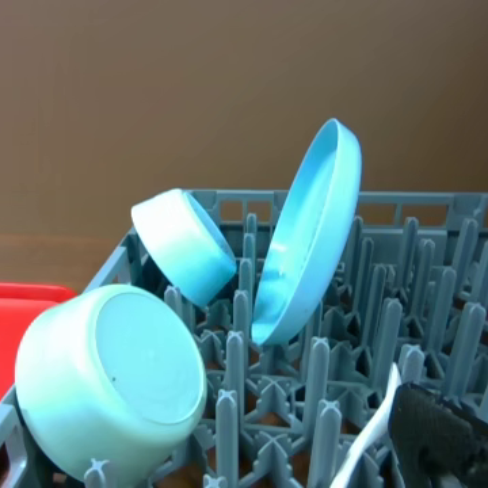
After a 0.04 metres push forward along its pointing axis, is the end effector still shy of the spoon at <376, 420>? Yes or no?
Yes
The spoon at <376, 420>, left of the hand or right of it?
right
